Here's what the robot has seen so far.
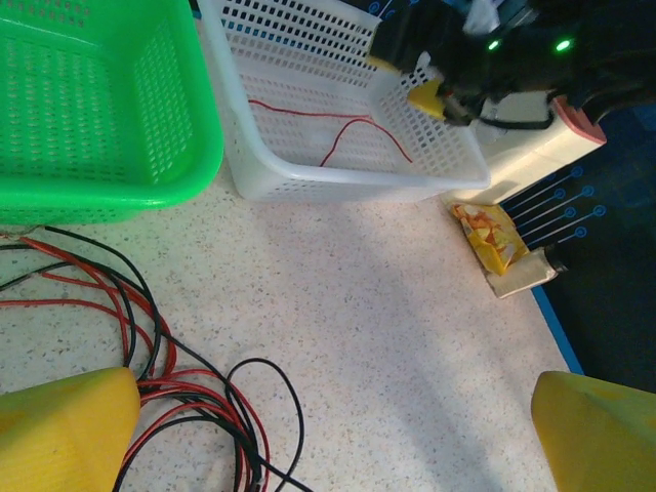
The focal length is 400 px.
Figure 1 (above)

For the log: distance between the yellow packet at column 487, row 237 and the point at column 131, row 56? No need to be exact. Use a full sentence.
A straight line from the yellow packet at column 487, row 237 to the point at column 131, row 56 would be 19 inches long.

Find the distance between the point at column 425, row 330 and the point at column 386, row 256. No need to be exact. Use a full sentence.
Measured point to point, the point at column 425, row 330 and the point at column 386, row 256 are 4 inches apart.

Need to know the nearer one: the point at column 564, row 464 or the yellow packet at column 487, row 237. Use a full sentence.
Of the two, the point at column 564, row 464 and the yellow packet at column 487, row 237, the one nearest the camera is the point at column 564, row 464.

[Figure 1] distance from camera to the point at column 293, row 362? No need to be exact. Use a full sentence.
In camera coordinates, the point at column 293, row 362 has a depth of 14 inches.

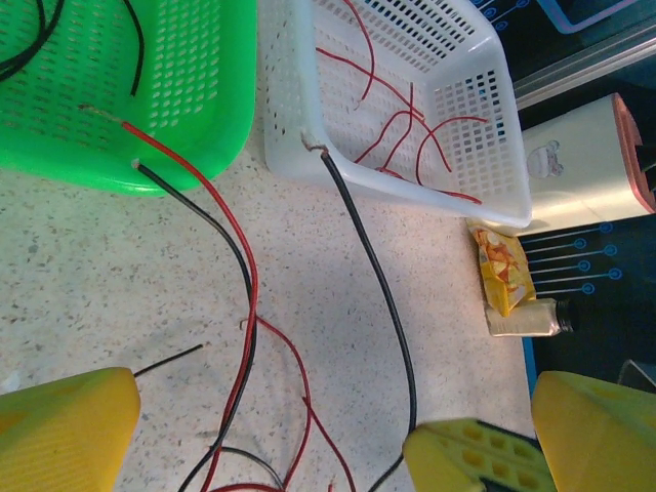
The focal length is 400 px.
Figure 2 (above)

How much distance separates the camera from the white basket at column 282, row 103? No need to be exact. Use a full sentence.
The white basket at column 282, row 103 is at a depth of 12 inches.

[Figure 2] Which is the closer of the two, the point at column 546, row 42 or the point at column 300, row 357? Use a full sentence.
Measured from the camera, the closer of the point at column 546, row 42 and the point at column 300, row 357 is the point at column 300, row 357.

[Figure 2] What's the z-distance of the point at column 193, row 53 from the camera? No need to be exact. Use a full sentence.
The photo places the point at column 193, row 53 at a depth of 10 inches.

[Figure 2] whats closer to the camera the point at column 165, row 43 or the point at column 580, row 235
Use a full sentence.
Comparing the point at column 165, row 43 with the point at column 580, row 235, the nearer to the camera is the point at column 165, row 43.

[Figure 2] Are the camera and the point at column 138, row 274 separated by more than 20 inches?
no

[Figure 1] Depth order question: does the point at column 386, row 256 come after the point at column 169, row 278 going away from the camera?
yes

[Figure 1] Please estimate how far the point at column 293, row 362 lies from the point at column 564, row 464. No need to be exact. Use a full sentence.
The distance separating the point at column 293, row 362 and the point at column 564, row 464 is roughly 12 inches.

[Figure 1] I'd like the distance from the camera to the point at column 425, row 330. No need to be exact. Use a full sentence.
Measured from the camera, the point at column 425, row 330 is 19 inches away.

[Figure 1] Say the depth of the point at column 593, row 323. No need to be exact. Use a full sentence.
The distance between the lens and the point at column 593, row 323 is 25 inches.

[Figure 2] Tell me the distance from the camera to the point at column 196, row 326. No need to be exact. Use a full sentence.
The point at column 196, row 326 has a depth from the camera of 11 inches.

